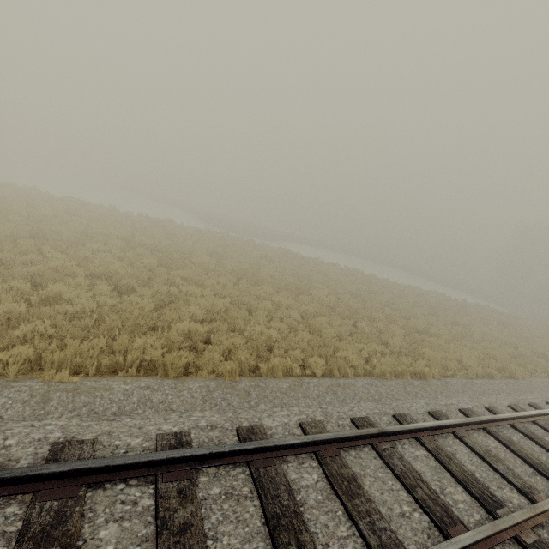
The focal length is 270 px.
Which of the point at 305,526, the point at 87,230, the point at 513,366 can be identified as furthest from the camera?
the point at 87,230

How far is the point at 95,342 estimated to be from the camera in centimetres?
513

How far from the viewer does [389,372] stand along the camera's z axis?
7.62 m

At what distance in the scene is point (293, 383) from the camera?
5824 millimetres

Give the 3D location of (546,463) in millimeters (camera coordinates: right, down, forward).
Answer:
(5279, 3666, 5320)

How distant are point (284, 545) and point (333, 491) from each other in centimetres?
101

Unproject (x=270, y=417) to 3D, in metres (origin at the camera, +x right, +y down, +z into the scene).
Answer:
(-0.06, 2.33, 4.47)

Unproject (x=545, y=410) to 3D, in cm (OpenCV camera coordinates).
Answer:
(703, 352, 711)

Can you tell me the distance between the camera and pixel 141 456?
2998mm

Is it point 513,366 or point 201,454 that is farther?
point 513,366

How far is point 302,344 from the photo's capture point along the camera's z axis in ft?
26.1

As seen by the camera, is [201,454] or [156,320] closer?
[201,454]

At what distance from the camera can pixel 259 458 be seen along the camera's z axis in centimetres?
357

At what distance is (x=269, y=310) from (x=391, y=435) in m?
6.16

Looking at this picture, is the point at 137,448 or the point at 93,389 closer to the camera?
the point at 137,448

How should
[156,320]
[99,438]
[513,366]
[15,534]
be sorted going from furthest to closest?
[513,366]
[156,320]
[99,438]
[15,534]

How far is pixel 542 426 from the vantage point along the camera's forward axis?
21.6 ft

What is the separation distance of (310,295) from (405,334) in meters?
4.69

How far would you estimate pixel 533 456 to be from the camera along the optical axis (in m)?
5.32

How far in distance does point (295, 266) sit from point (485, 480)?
1733 cm

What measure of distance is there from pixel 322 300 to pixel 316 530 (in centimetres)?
1075

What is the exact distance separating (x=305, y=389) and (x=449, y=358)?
751 centimetres

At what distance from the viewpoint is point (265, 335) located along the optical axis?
25.6 ft
